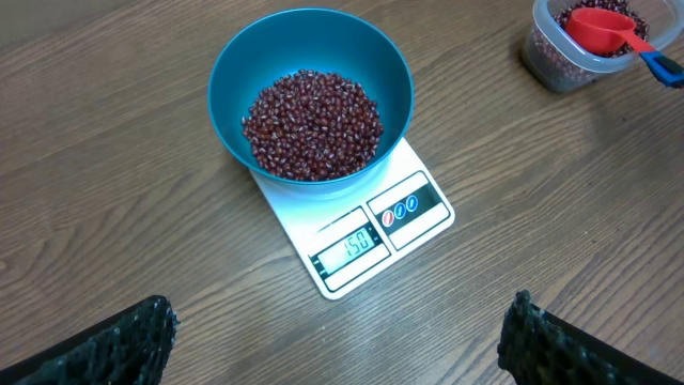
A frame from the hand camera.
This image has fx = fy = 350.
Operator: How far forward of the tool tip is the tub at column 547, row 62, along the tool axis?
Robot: Roughly 340 mm ahead of the tips.
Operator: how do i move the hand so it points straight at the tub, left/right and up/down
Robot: Shift it 228 mm to the right and 34 mm up.
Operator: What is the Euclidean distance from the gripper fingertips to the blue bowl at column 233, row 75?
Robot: It measures 270 mm.
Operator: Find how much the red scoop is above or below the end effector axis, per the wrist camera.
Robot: 68 mm up in the tool frame.
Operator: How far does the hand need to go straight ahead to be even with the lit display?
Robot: 204 mm or so.
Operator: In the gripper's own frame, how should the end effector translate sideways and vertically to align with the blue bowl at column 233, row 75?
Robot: In the gripper frame, pointing the fingers straight at the blue bowl at column 233, row 75 calls for a shift of 98 mm to the left and 31 mm up.
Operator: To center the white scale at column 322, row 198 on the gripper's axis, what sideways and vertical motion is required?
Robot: To line the gripper up with the white scale at column 322, row 198 in its own frame, it should move 20 mm to the left and 77 mm down.
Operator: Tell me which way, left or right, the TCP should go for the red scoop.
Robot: That's right.
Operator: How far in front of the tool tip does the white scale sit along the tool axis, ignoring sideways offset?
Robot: It's 222 mm.
